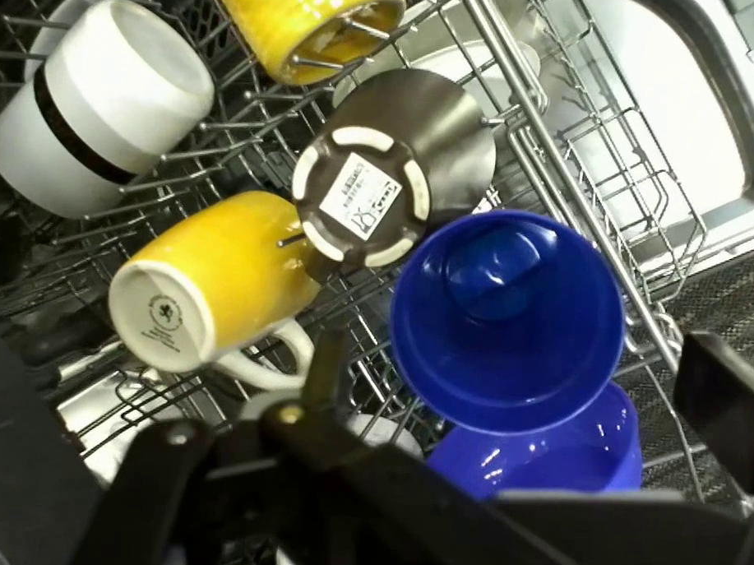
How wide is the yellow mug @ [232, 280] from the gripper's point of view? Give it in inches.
About 4.1 inches, judging by the image.
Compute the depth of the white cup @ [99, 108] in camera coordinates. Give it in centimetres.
Looks like 32.6 centimetres.
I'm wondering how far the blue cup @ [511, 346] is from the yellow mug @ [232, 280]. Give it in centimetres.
~15.2 centimetres
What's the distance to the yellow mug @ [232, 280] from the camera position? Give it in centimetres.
Its depth is about 29.0 centimetres.
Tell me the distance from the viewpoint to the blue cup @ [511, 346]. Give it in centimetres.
Looks like 33.3 centimetres.
